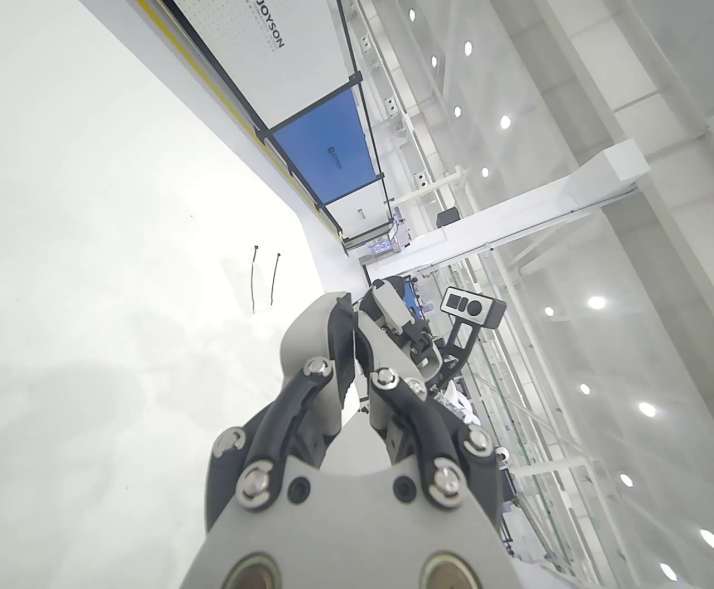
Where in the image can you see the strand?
[273,283]

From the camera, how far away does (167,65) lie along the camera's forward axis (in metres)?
1.129

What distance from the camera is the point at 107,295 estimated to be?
197 millimetres

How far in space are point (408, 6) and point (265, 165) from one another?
5.253m

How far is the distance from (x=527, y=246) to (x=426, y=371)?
14.995ft

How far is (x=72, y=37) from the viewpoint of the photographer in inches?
9.08

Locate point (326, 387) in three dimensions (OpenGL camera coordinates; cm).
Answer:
(-0.8, -3.1, -8.6)

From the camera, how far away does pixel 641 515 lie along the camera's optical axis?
10.825ft

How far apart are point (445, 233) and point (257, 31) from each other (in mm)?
2546

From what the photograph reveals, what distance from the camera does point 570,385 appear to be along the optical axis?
390.6cm

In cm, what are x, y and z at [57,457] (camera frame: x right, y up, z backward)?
(-17.0, -9.1, -14.5)

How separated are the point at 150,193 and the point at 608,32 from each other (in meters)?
4.397

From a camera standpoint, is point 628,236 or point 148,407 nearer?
point 148,407

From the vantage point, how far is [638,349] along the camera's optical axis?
111.69 inches

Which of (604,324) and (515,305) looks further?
(515,305)

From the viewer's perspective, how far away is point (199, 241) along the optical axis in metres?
0.313

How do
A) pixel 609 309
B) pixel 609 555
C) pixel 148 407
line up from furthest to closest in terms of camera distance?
pixel 609 555 → pixel 609 309 → pixel 148 407

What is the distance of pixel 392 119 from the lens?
14.583 feet
